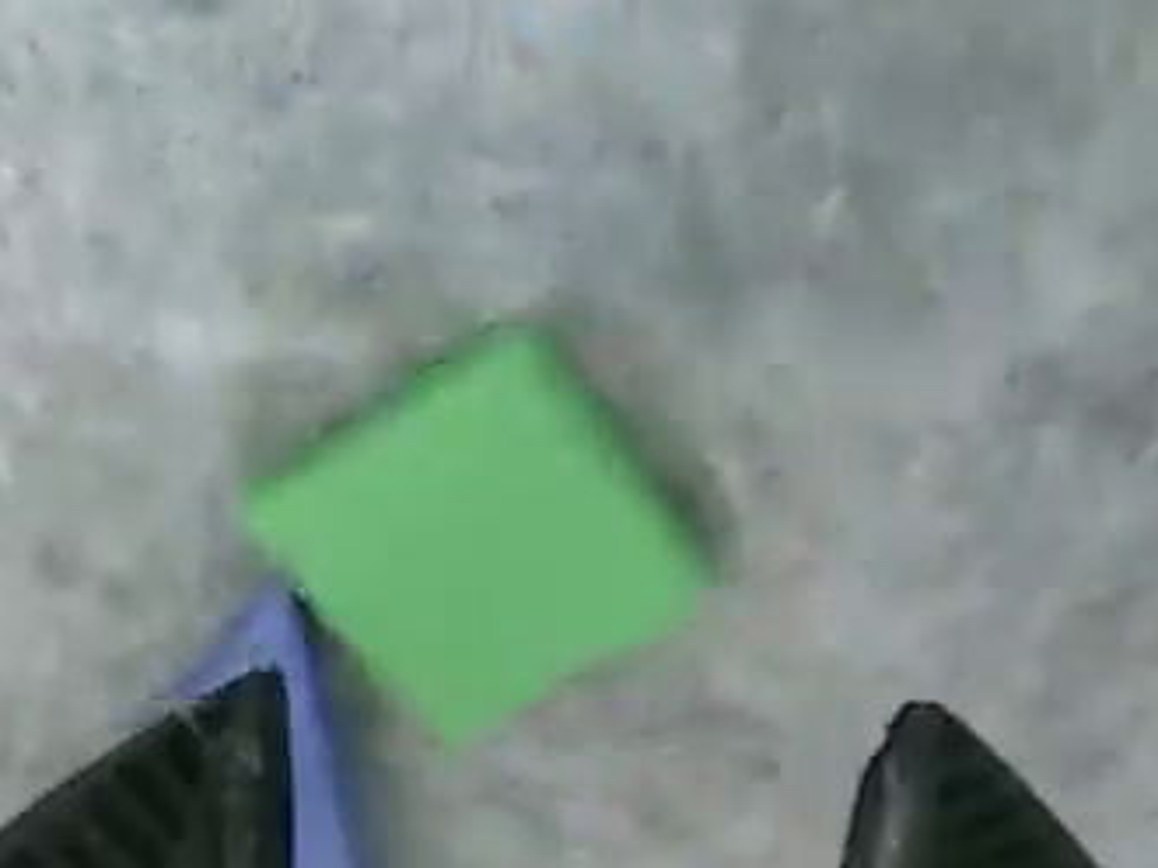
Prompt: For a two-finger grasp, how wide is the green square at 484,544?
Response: 3.6 cm

